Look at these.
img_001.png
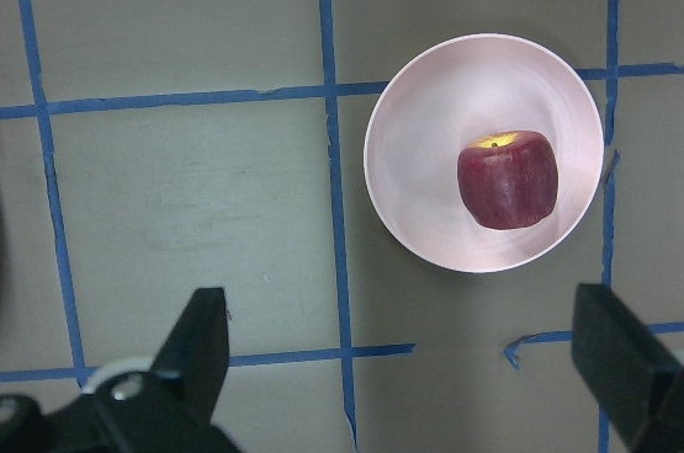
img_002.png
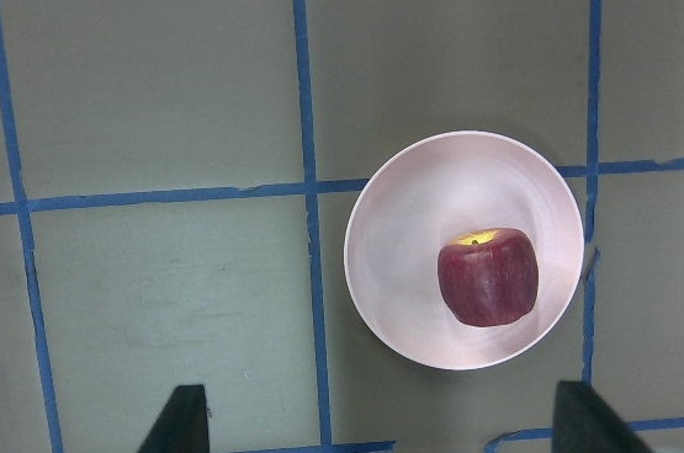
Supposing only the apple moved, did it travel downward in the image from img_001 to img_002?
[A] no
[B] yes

B

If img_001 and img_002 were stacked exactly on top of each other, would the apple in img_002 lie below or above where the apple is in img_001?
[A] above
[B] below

B

